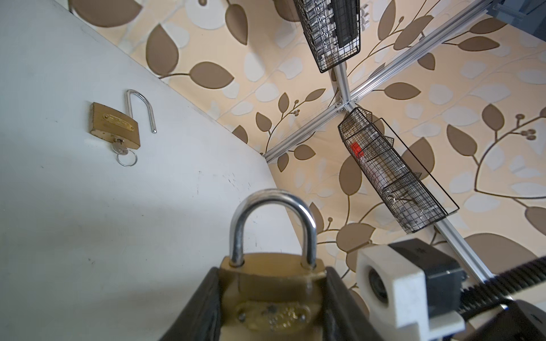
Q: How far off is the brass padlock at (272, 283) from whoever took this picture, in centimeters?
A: ~7.5cm
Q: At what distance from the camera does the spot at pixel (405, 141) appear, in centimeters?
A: ~65.8cm
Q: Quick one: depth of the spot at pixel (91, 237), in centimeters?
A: ~18.5cm
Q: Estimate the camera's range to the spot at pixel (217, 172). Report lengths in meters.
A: ~0.441m
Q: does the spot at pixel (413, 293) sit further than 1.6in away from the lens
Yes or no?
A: yes
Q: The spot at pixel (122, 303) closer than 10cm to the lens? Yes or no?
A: no
